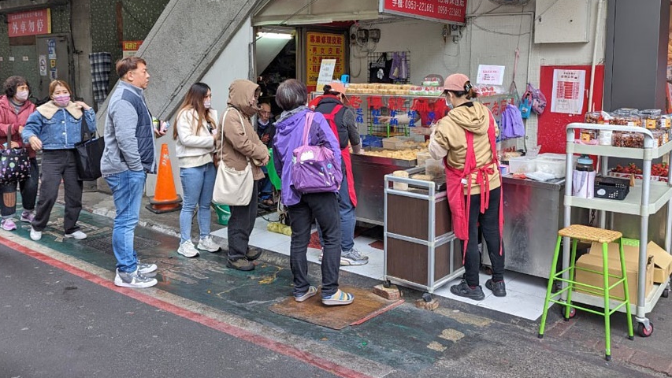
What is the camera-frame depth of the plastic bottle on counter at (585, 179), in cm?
447.7
